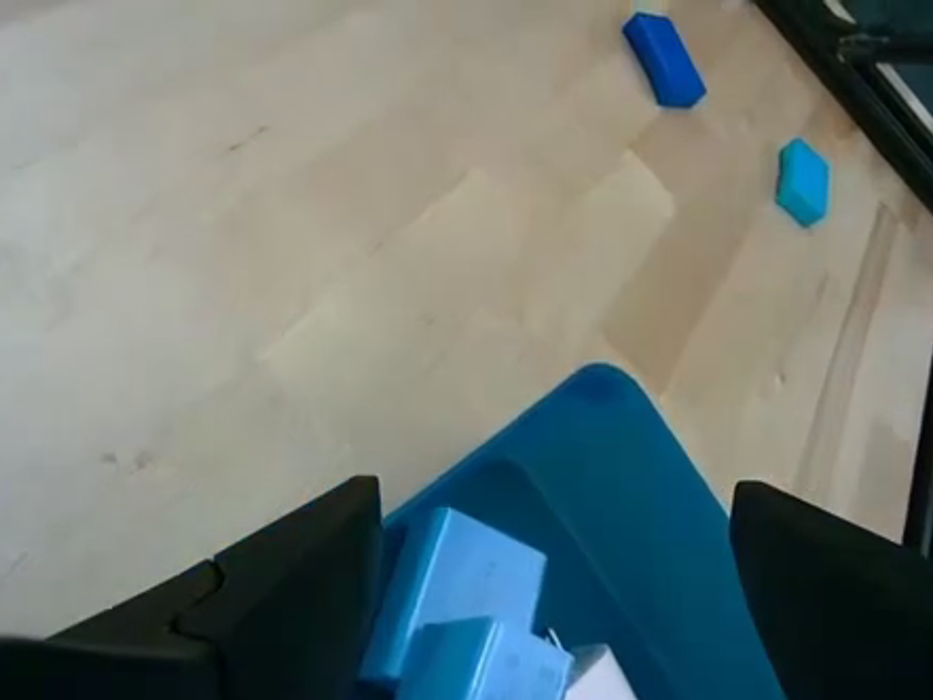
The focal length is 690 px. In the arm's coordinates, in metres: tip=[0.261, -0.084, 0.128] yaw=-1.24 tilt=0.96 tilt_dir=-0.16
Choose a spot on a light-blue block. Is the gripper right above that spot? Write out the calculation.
Light-blue block: at (487, 673)
Going straight down, the gripper lands at: (278, 614)
Gap right in the image ≈ 0.027 m
Gap up in the image ≈ -0.020 m
Image right, in the arm's axes = (cos(yaw), sin(yaw)) = (cos(-1.24), sin(-1.24)) = (0.325, -0.946)
Image up, in the arm's axes = (-sin(yaw), cos(yaw)) = (0.946, 0.325)
Move = gap right * image right + gap up * image up = 0.027 * (0.325, -0.946) + (-0.020) * (0.946, 0.325) = (-0.010, -0.032) m
Target = tip + move = (0.261, -0.084) + (-0.010, -0.032) = (0.251, -0.116) m
Distance to move = sqrt((-0.010)^2 + (-0.032)^2) = 0.034 m
Lined up (within 0.02 m)? 0.034 >= 0.02, so no
